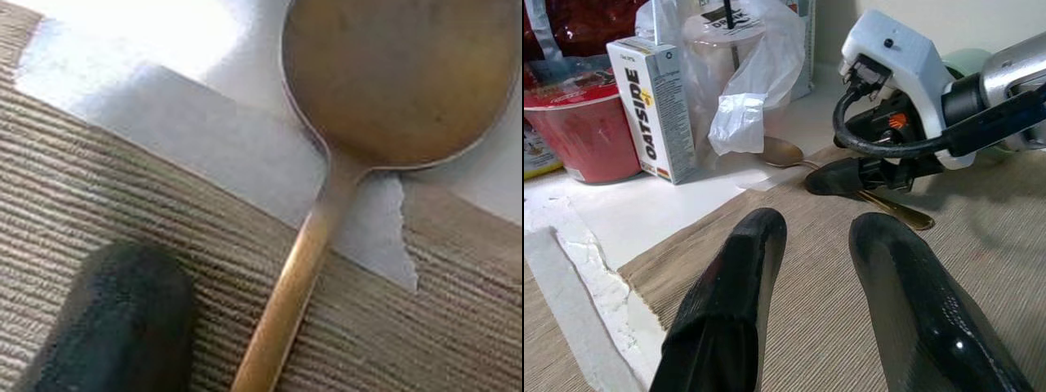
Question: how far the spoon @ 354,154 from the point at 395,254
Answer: The distance is about 16 mm.

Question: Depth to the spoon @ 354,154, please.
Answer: 112 mm from the camera.

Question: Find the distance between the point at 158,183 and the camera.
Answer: Estimated at 110 mm.

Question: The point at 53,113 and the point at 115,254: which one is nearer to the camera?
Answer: The point at 115,254.

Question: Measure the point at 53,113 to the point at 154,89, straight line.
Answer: roughly 15 mm

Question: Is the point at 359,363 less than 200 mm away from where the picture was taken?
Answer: yep

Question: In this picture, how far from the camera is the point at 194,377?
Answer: About 97 mm.

